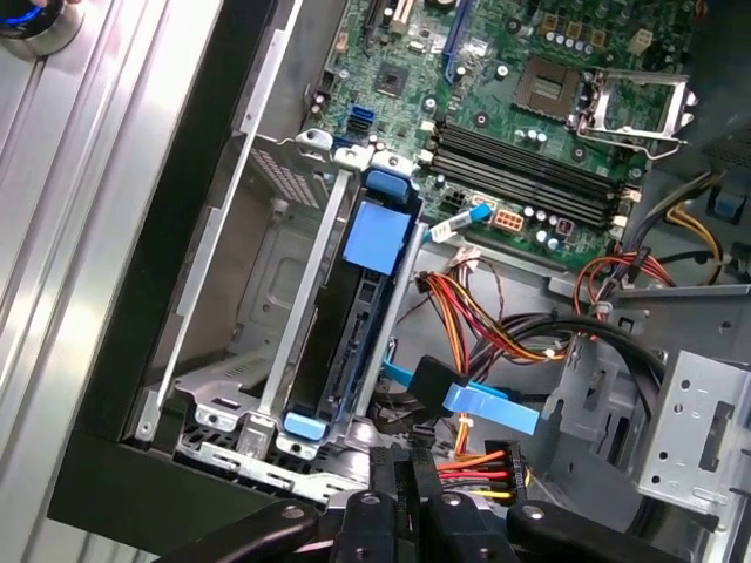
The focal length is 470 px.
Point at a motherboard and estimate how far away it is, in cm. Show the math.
Pixel: (528, 106)
Endpoints: (333, 45), (654, 143)
Span in the image = sqrt((654 - 333)**2 + (143 - 45)**2) = 336 px
Physical span ~ 23.6 cm
Distance = focal length * physical span / span in the image = 470 * 23.6 / 336 = 33.0 cm
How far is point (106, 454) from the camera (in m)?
0.173
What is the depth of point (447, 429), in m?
0.334
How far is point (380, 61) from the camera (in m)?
0.336
